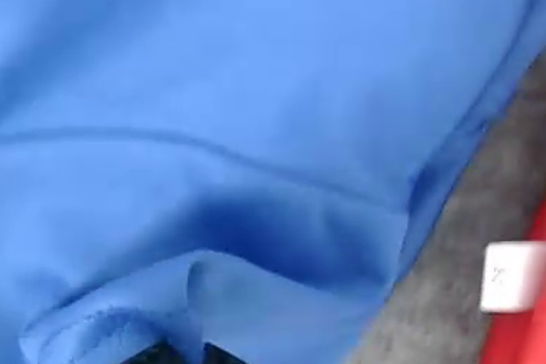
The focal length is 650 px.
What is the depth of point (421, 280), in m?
0.17
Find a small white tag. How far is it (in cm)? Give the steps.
Pixel: (514, 276)
Endpoints: (518, 241), (518, 312)
Size in the image = 312 - 241 = 71 px
Actual size ≈ 1.6 cm
Depth = focal length · actual size / size in the image = 650 · 1.6 / 71 = 14.6 cm
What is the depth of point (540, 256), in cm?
14.2
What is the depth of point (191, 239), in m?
0.14
